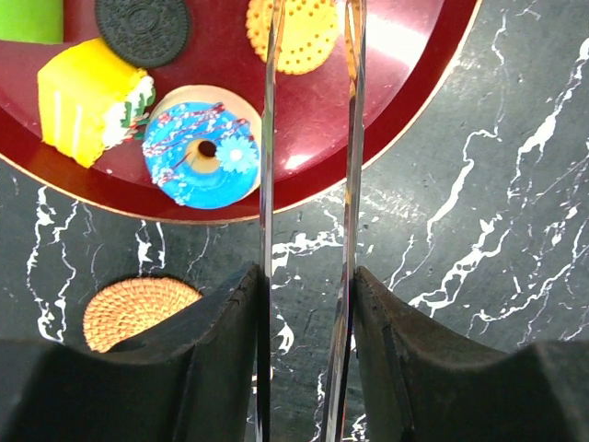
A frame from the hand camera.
**Putting the blue iced donut into the spot the orange cookie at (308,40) currently occupies means moving it which way in the image, right or left?**
right

**Sweeping upward from the bottom border of the picture, would the blue iced donut be reached before the orange cookie?**
yes

**If you walked around to the far side and faced the camera, would the blue iced donut be on your left or right relative to the orange cookie?**
right

